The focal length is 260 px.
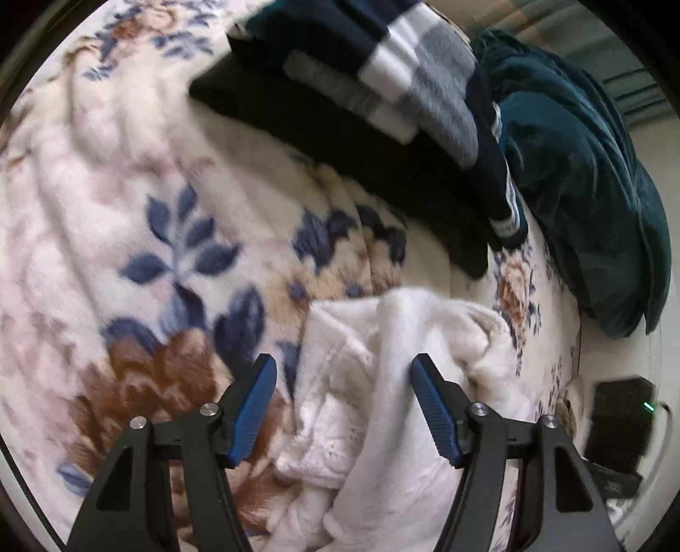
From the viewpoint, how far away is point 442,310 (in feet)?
0.49

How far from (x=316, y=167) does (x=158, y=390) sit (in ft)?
0.61

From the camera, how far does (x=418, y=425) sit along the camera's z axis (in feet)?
0.38

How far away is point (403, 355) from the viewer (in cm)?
12.5

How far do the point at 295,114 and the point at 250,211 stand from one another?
0.245 feet

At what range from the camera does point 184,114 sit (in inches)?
5.49

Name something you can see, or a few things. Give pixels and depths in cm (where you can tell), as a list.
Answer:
- small white fleecy garment (383,340): 13.0 cm
- green light (649,406)
- floral blanket (171,212): 13.2 cm

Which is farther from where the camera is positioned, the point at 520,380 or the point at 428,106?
the point at 520,380

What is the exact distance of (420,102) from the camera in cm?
12.9

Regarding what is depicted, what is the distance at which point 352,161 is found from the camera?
0.18 metres

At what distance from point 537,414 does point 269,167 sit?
0.54 m

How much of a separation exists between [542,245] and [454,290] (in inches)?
13.28

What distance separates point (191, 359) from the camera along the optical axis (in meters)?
0.12

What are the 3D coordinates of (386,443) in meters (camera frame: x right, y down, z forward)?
(0.022, 0.079, 0.111)

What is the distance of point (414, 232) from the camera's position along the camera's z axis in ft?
0.73

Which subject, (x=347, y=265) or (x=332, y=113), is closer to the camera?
(x=332, y=113)

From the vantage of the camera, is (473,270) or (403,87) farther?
(473,270)

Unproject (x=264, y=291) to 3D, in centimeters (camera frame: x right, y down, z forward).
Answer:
(-4.7, 0.4, 15.4)
